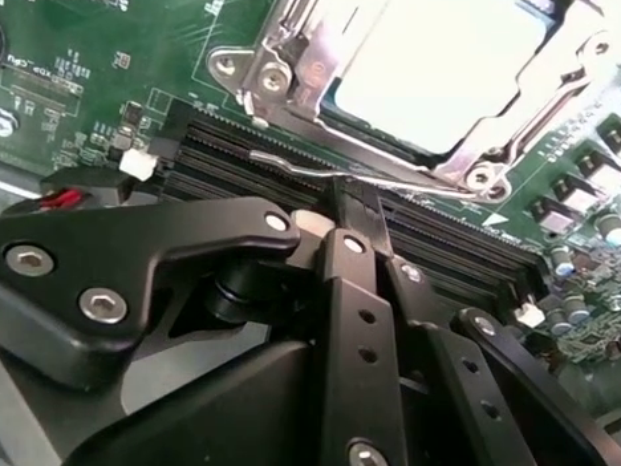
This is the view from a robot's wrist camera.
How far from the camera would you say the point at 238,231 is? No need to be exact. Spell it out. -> Ten centimetres
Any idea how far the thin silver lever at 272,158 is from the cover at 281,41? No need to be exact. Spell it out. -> Four centimetres
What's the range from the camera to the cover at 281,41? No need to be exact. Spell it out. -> Thirteen centimetres
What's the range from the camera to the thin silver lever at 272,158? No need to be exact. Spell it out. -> Sixteen centimetres
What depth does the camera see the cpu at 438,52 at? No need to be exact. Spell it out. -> Thirteen centimetres
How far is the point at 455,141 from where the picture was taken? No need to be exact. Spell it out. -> Fifteen centimetres
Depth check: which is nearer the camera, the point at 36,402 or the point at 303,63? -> The point at 36,402
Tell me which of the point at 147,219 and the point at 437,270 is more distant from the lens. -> The point at 437,270
